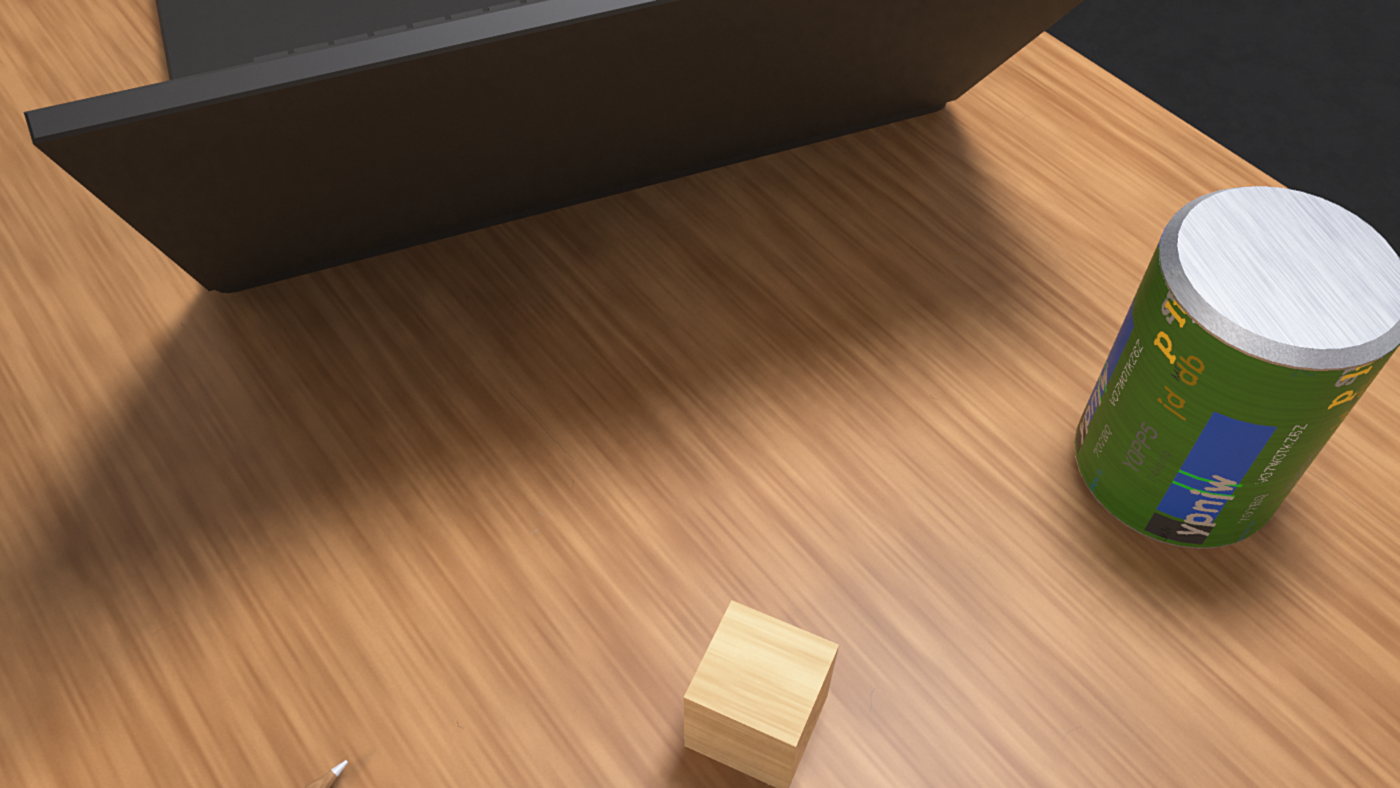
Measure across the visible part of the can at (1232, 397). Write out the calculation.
Physical size ≈ 12.5 cm
Endpoints: (1167, 543), (1321, 198)
Size in pixels = sqrt((1321 - 1167)^2 + (543 - 198)^2) = 378 px
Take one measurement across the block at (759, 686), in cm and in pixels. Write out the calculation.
Physical size ≈ 4.9 cm
Endpoints: (727, 764), (786, 623)
Size in pixels = sqrt((786 - 727)^2 + (764 - 623)^2) = 153 px
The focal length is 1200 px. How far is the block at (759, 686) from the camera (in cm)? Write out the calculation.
Distance = focal length * physical size / size in pixels = 1200 * 4.9 / 153 = 38.4 cm
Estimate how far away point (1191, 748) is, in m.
0.38
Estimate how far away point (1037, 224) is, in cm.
52.0
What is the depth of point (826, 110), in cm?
49.9
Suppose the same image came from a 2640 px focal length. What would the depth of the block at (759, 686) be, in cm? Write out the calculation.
Distance = focal length * physical size / size in pixels = 2640 * 4.9 / 153 = 84.5 cm
